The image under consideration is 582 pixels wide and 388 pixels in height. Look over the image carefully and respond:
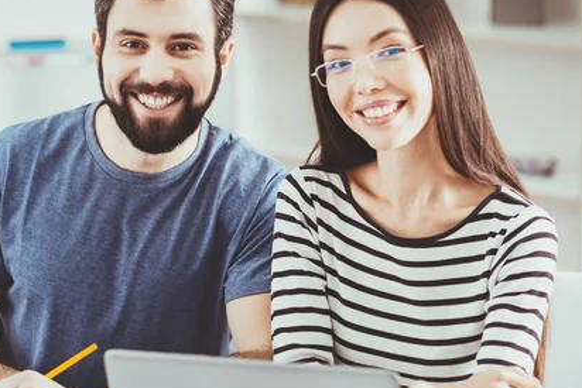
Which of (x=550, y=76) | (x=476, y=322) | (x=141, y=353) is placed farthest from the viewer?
(x=550, y=76)

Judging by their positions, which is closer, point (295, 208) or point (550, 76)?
point (295, 208)

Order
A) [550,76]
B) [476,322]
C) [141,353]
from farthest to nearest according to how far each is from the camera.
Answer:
[550,76] → [476,322] → [141,353]

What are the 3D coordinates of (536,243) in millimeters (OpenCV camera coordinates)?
(285, 58, 1582)

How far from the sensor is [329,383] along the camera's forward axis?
1213mm

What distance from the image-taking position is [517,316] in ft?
5.05

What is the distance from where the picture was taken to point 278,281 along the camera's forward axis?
1693 millimetres

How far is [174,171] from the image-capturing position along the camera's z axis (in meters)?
1.85

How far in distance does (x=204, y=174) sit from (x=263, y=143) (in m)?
2.24

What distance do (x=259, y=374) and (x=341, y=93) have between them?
488mm

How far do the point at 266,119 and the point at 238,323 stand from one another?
92.0 inches

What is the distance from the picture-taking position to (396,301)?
164 centimetres

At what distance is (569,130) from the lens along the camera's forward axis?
3592 millimetres

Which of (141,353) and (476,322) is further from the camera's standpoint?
(476,322)

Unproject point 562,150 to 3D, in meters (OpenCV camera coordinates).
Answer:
(0.72, -0.12, 3.62)

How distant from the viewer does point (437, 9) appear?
1614 mm

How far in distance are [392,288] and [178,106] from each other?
0.40 metres

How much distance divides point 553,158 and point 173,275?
2.00 meters

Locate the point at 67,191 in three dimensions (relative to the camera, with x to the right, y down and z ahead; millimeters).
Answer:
(-309, -4, 1873)

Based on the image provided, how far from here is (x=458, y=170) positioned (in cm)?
165

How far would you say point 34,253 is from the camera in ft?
6.12

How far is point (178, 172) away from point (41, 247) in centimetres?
22

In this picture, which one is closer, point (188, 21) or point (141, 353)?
point (141, 353)
